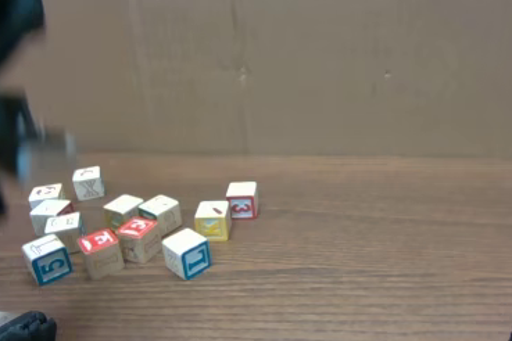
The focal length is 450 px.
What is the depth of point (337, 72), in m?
0.584
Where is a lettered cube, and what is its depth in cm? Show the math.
Location: (139, 230)
Opposite edges: (134, 217), (146, 260)
Span in the image = √((146 − 134)² + (260 − 217)²) = 45 px
Physical span ≈ 4.3 cm
Depth = focal length × physical span ÷ span in the image = 450 × 4.3 ÷ 45 = 43.0 cm
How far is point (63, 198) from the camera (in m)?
0.508
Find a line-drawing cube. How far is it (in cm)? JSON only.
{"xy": [86, 175], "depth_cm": 54.1}
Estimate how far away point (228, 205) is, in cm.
46.2
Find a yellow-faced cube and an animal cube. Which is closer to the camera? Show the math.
Yellow-faced cube: pixel (212, 211), depth ≈ 45.0 cm
Animal cube: pixel (185, 246), depth ≈ 39.6 cm
Comparison: 39.6 < 45.0
Answer: animal cube
